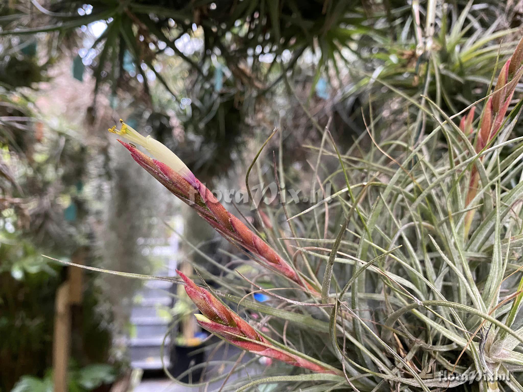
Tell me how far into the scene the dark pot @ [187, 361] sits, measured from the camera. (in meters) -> 1.808 m.
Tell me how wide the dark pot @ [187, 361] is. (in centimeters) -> 17.0 cm.
